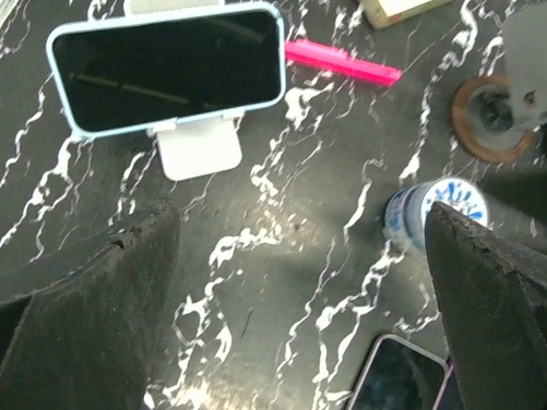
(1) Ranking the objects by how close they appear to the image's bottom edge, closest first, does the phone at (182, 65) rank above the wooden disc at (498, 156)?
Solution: No.
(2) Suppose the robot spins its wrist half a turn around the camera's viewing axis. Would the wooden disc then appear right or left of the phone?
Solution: Left.
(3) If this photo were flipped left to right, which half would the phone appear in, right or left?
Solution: Right.
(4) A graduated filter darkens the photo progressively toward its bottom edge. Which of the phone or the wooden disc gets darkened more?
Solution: The wooden disc.
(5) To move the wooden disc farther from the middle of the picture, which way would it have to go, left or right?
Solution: Right.
